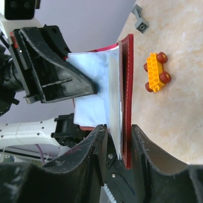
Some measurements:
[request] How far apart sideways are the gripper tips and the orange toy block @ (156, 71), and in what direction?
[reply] Right 0.085 metres
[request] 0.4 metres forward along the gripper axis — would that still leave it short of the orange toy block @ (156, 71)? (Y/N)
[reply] N
